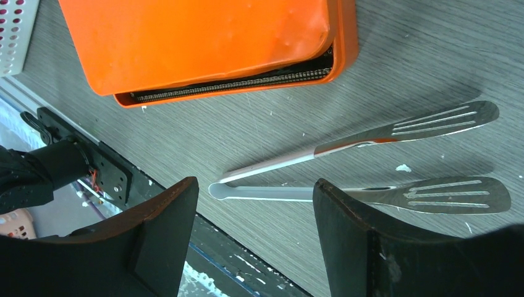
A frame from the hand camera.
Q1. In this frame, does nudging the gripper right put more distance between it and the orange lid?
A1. yes

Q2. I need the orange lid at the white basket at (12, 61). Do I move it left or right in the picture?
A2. left

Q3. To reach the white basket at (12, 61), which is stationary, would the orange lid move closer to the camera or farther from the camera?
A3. farther

